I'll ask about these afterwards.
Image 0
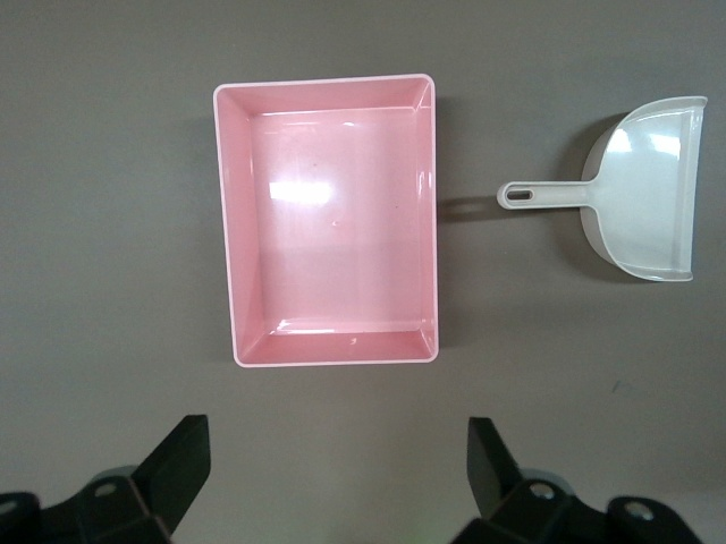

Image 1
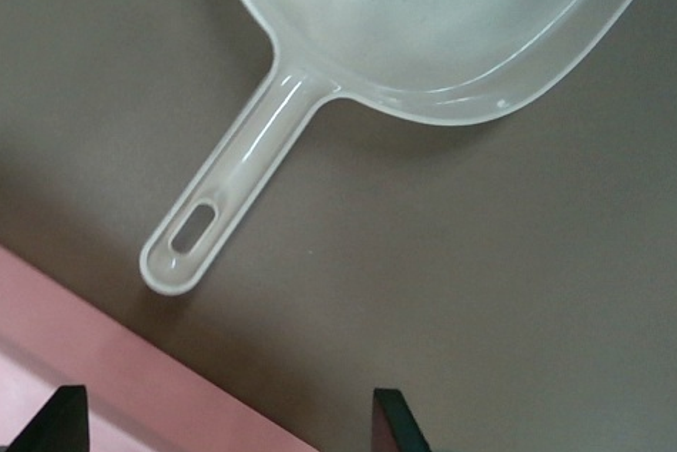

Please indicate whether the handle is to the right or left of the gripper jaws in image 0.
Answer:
right
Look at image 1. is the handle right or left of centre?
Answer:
left
